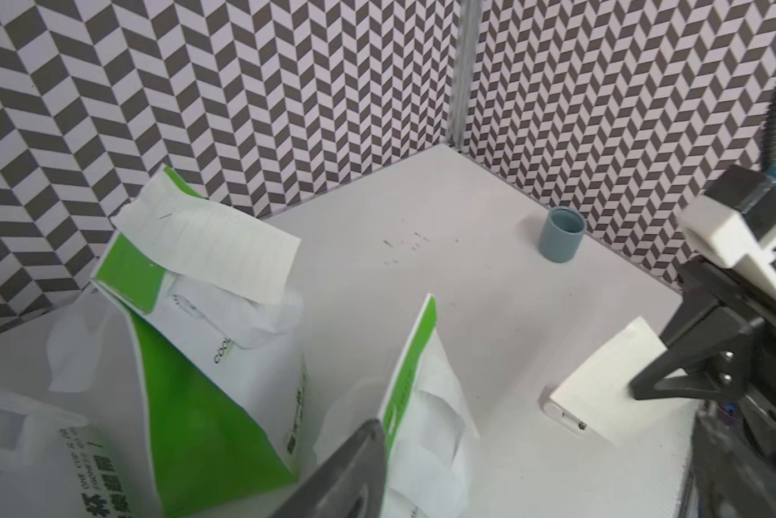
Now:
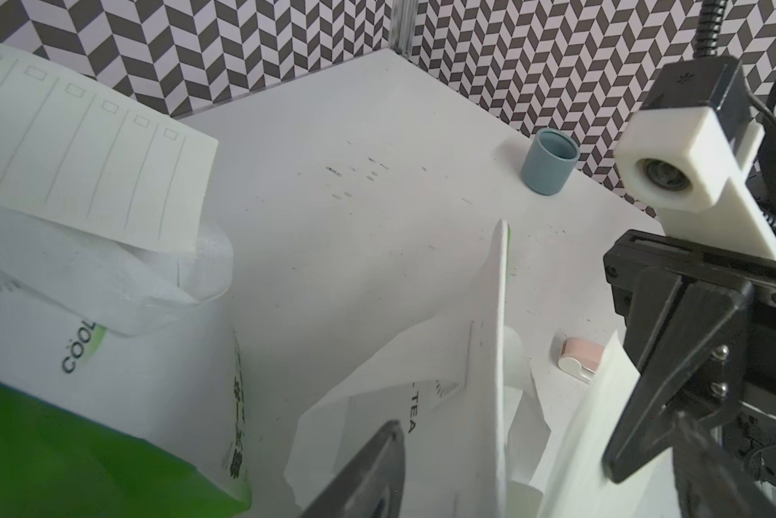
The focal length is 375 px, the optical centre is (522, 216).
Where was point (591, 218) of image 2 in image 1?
[599, 282]
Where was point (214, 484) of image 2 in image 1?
[277, 453]
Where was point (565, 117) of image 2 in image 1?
[587, 193]
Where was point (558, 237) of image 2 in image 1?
[565, 301]
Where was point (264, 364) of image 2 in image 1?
[321, 385]
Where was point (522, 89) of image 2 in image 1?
[549, 170]
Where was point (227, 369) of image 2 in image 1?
[293, 379]
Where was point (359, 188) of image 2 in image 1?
[404, 257]
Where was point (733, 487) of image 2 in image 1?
on the gripper
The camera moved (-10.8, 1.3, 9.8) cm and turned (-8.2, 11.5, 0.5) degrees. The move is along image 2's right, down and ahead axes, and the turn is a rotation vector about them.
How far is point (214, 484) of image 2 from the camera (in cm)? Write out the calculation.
In image 1: (277, 453)
Lens distortion: small, but non-square pixels can throw off triangulation
Depth by eye ≈ 20.3 cm
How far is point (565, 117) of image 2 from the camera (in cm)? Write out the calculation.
In image 1: (587, 193)
Lens distortion: small
Corrected for the turn = (587, 193) rotated by (8.2, -11.5, -0.5) degrees = (511, 139)
Shift in x = 511 - 565 = -54 px
Pixels from centre = 511 - 522 = -11 px
Depth = (focal length · move right - pixels from centre · move ahead) / shift = (375 · (-10.8) - (-11) · 9.8) / (-54) = (-4050 - (-107.8)) / (-54) = -3942.2 / (-54) = 73.0 cm
